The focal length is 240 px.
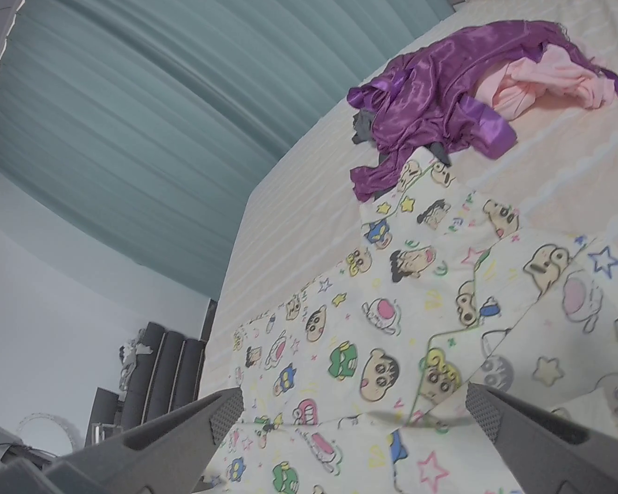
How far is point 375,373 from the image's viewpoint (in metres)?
0.218

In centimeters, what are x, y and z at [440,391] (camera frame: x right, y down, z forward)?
(10.4, 11.6, 15.4)

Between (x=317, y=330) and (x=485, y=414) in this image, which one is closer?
(x=485, y=414)

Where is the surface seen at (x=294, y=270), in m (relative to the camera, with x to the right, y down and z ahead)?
(-0.029, 0.046, 0.487)

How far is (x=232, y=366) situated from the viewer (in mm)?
481

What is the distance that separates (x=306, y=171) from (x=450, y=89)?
0.559m

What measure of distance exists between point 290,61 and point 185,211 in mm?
1259

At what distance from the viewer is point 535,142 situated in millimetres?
201

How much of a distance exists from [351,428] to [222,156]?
166.3cm

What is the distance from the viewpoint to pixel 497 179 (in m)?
0.228

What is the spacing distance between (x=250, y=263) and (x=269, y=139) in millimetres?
1020

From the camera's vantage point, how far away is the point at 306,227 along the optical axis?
21.56 inches

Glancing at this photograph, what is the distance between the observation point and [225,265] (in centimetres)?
213.5

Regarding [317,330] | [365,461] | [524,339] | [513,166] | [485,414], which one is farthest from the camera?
[317,330]

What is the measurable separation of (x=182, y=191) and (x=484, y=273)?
1899 mm

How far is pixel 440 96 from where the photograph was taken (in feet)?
1.007

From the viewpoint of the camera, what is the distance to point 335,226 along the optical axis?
44.9cm

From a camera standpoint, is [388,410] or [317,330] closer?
[388,410]

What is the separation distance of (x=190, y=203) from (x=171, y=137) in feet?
1.616

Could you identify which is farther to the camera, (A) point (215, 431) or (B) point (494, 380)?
(B) point (494, 380)

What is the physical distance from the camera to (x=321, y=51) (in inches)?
44.75

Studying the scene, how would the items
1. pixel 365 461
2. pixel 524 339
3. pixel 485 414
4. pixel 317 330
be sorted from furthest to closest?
pixel 317 330
pixel 365 461
pixel 524 339
pixel 485 414

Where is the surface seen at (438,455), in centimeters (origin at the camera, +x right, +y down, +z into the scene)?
(8.6, 14.7, 11.6)
